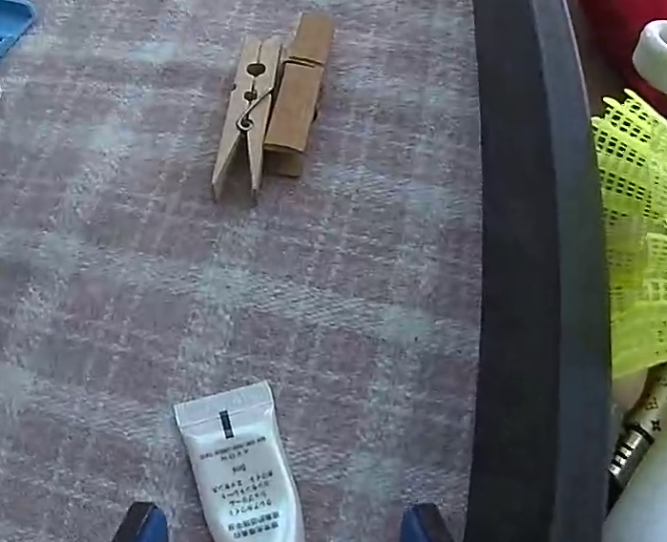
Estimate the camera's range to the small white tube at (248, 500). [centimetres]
12.6 cm.
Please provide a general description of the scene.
Two wooden clothespins and a small white tube lie on a muted plaid fabric with a dark border. To the right, beyond the border, are a bright yellow-green perforated object and several other partly visible items. Two blue-and-black gripper tips appear at the bottom edge.
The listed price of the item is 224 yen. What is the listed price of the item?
The listed price of the item is 224 yen.
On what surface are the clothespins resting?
On a plaid fabric surface.
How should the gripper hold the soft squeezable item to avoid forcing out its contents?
It should grip the item gently by its flat crimped end.
